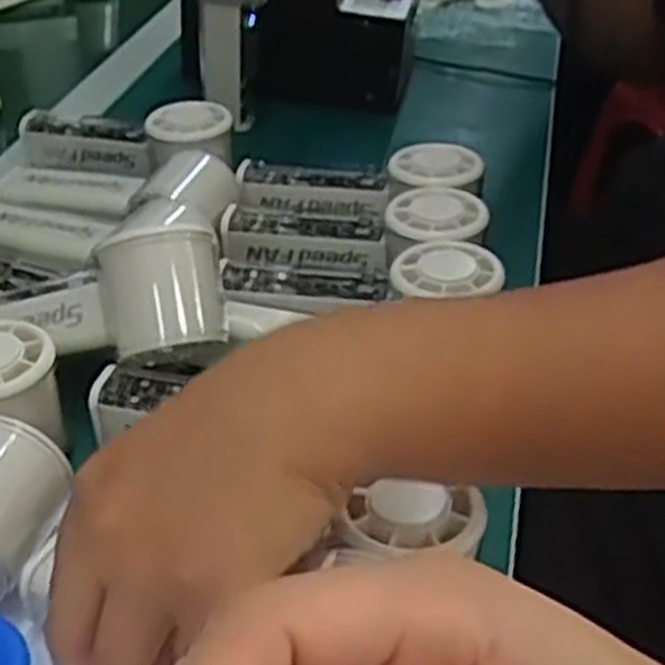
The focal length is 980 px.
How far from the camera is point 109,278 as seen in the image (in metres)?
0.461

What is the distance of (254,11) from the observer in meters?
0.709

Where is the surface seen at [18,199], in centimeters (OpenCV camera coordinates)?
(-19.6, -8.3, 59.9)

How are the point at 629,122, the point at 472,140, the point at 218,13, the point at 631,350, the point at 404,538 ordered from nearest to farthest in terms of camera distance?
the point at 631,350
the point at 404,538
the point at 218,13
the point at 472,140
the point at 629,122

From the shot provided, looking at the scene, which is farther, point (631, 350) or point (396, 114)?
point (396, 114)

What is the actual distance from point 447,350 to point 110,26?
82.4 centimetres

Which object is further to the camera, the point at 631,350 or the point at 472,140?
the point at 472,140

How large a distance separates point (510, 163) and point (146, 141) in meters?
0.322

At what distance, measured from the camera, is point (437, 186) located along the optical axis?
57.2 cm

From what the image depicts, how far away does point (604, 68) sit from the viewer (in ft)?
2.881

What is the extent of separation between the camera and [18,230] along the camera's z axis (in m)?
0.564

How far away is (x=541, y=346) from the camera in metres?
0.305

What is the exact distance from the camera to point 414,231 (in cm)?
53.7

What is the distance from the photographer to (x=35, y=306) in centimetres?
46.9

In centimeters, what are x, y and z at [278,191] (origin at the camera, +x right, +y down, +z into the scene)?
(-3.4, -9.0, 61.8)

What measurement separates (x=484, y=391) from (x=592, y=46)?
627 millimetres

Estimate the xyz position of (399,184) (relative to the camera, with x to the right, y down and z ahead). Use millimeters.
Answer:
(40, -89, 592)

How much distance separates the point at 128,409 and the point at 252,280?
11.7 centimetres

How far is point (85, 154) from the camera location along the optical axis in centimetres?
65.9

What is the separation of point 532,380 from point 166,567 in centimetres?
12.8

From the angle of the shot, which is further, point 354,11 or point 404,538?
point 354,11

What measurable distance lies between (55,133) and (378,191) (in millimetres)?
229

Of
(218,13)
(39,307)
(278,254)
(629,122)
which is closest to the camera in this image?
(39,307)
